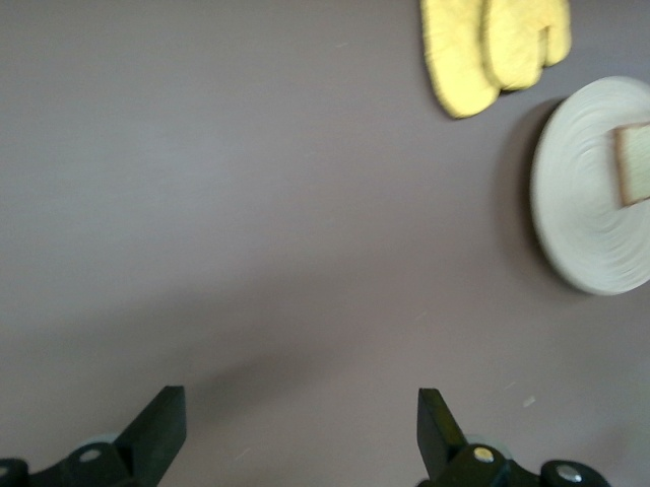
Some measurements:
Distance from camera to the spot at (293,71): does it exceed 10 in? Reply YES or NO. YES
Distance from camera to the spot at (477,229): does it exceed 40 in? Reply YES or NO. NO
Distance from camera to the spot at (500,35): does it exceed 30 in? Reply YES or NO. NO
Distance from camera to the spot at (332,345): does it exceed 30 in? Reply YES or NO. NO
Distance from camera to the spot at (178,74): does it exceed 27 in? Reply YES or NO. NO
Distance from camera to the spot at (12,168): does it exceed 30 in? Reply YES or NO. NO
